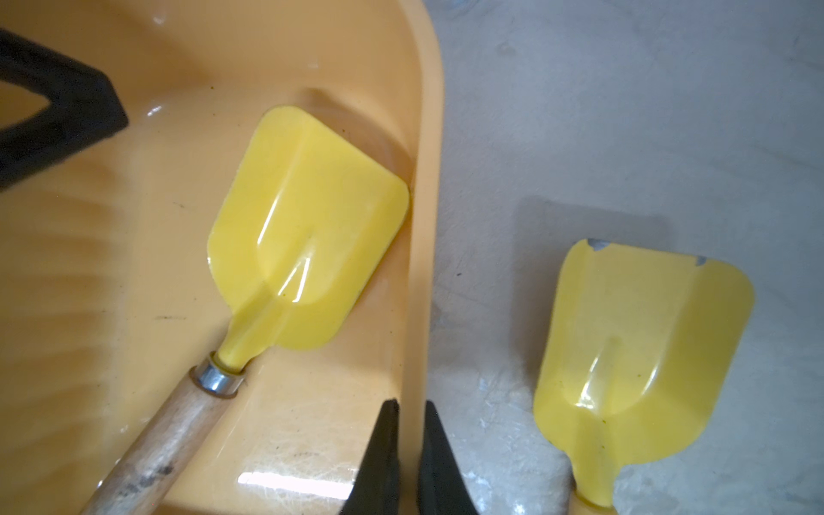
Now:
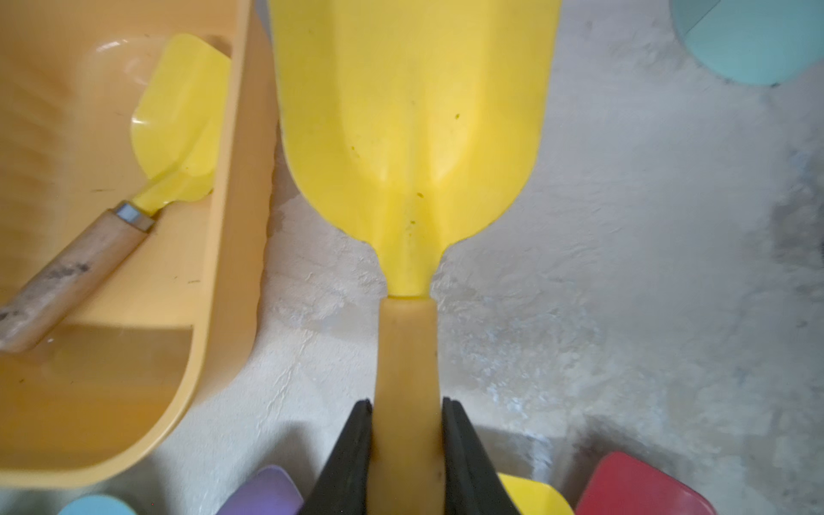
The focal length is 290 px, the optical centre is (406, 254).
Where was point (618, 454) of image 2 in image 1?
out of view
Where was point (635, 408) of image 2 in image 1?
out of view
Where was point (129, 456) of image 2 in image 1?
out of view
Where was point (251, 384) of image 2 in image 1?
out of view
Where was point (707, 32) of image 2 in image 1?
out of view
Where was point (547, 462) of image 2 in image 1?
out of view
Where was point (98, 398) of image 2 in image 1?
out of view
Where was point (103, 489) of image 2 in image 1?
out of view
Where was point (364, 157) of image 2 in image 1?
moved
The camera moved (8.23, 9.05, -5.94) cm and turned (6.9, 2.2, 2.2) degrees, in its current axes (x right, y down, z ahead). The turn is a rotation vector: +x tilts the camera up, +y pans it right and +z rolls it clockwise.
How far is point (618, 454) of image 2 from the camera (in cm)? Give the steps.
Match in image 1: out of view, so can't triangulate
Depth by eye ≈ 15.3 cm
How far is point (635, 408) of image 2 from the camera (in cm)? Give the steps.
Match in image 1: out of view, so can't triangulate
Depth by eye ≈ 17.4 cm
